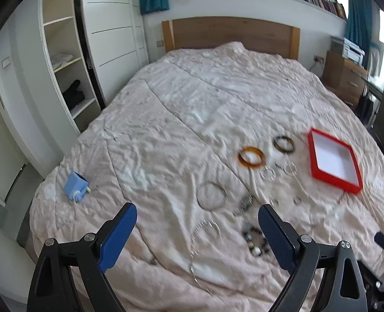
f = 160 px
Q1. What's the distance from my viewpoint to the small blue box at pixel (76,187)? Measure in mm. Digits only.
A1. 380

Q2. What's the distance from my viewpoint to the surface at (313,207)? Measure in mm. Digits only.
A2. 283

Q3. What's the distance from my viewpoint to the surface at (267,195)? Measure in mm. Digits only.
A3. 332

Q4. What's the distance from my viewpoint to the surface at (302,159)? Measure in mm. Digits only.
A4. 386

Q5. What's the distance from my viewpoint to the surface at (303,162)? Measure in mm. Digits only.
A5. 379

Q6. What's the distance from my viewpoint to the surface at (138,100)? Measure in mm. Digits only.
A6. 765

